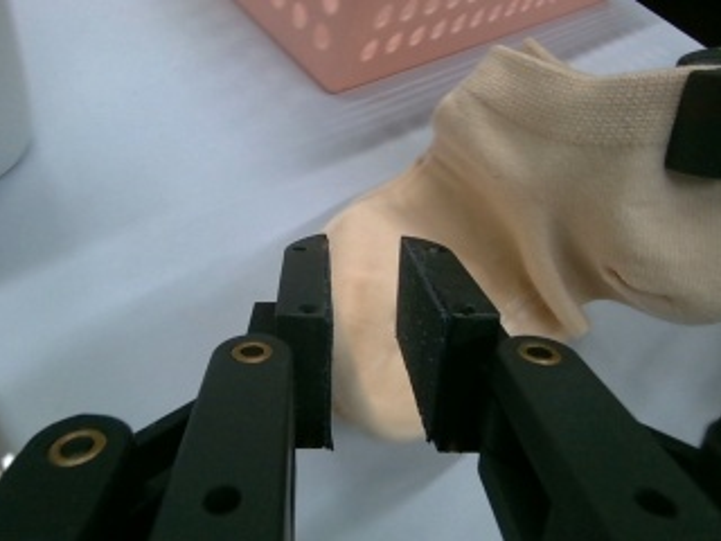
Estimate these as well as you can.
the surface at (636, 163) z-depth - 12 cm
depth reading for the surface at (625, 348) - 19 cm
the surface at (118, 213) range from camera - 15 cm
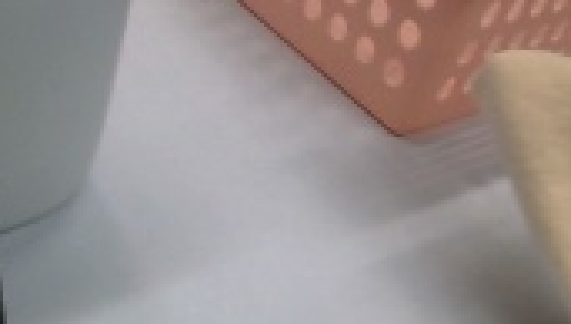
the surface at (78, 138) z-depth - 18 cm
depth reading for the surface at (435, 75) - 26 cm
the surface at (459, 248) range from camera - 24 cm
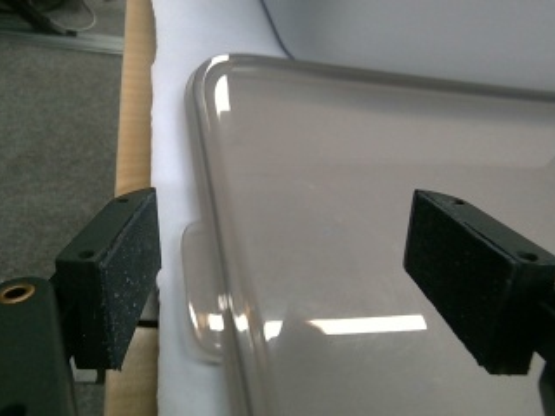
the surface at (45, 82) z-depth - 108 cm
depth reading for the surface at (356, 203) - 16 cm
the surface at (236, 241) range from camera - 13 cm
